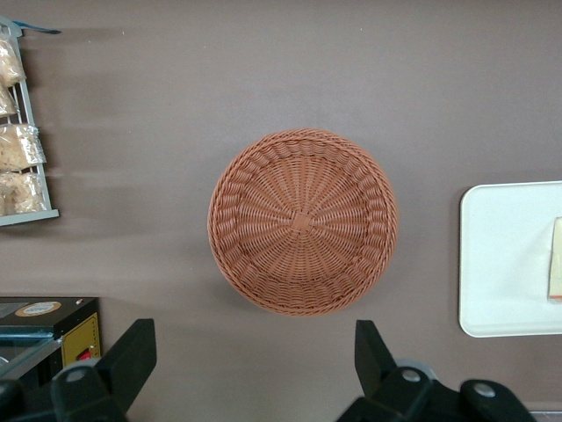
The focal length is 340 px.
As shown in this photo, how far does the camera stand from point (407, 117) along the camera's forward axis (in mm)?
555

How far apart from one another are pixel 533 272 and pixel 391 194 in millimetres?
304

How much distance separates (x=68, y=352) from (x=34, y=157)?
0.31 m

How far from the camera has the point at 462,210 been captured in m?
0.57

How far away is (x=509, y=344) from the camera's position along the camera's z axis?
598 mm

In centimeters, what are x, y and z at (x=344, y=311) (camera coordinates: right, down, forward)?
(10.8, 16.9, 59.9)

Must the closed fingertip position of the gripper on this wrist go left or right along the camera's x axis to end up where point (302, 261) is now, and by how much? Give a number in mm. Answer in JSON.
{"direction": "right", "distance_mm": 44}

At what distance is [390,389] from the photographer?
9.8cm

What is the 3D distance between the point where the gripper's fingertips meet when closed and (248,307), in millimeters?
455

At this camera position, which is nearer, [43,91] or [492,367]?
[43,91]

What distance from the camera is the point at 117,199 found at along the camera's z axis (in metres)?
0.58

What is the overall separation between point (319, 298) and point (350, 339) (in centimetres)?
11.4

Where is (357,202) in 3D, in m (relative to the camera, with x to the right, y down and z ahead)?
(0.122, -0.021, 0.560)

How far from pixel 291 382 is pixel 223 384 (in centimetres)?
12.4

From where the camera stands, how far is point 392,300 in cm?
59.4

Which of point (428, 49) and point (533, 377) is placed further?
point (533, 377)

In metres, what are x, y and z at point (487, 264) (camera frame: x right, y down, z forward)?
(0.350, 0.083, 0.580)

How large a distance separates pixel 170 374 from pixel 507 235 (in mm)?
644

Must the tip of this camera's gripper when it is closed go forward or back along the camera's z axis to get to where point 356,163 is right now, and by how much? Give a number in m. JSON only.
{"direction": "forward", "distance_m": 0.362}

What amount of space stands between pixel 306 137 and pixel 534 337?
530mm

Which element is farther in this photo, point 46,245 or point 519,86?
point 46,245

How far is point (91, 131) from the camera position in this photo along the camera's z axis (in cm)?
57.2

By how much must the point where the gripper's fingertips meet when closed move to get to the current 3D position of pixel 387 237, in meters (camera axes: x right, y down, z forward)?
(0.173, -0.018, 0.361)

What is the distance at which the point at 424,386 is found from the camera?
0.324 feet

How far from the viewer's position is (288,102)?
55.7cm
